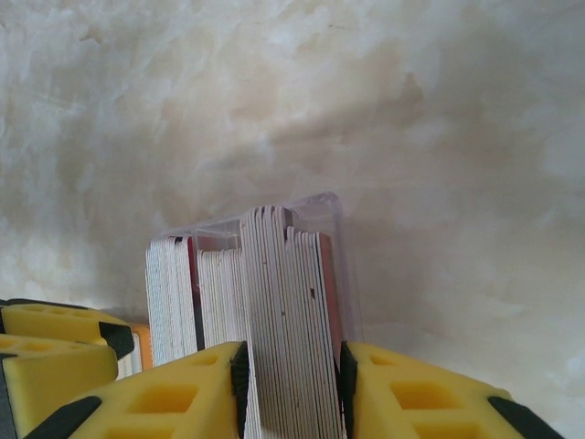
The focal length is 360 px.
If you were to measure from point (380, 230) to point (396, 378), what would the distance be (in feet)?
0.304

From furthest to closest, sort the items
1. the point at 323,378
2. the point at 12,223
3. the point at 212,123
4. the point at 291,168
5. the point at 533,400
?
the point at 12,223 > the point at 212,123 > the point at 291,168 > the point at 533,400 > the point at 323,378

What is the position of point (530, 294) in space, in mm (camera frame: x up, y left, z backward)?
(-26, -86, -129)

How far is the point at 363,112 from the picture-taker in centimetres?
16.1

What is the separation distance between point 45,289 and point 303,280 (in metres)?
0.286

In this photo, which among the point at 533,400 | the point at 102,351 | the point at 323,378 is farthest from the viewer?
the point at 102,351

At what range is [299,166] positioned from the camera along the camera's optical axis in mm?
177

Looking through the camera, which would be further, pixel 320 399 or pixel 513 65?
pixel 513 65

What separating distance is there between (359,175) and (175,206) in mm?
117

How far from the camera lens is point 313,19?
0.174 m

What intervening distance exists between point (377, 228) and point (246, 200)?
72 millimetres

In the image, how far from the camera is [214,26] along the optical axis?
0.205 m

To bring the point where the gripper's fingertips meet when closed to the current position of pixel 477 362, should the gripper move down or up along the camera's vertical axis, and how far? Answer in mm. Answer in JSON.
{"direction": "down", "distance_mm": 18}

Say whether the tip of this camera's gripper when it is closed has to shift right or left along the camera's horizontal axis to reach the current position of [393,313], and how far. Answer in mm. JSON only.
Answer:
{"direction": "right", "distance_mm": 42}

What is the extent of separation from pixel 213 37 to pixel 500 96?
15.4 centimetres

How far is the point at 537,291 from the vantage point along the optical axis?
12.8cm

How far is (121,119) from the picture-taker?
0.245 metres

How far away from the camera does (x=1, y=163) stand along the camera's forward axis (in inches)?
13.03

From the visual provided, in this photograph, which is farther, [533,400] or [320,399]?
[533,400]

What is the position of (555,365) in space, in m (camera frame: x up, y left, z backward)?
(-0.050, -0.093, -0.125)

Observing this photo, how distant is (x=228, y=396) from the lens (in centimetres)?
7.8

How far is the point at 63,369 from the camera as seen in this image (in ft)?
0.444

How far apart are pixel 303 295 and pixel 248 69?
14.5 cm

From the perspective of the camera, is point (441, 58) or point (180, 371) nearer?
point (180, 371)

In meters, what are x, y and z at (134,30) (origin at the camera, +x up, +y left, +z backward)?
(0.130, 0.106, -0.240)

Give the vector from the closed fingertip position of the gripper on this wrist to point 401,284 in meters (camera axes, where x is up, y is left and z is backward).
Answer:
(0.009, -0.045, -0.059)

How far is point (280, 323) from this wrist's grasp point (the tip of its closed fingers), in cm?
1.0
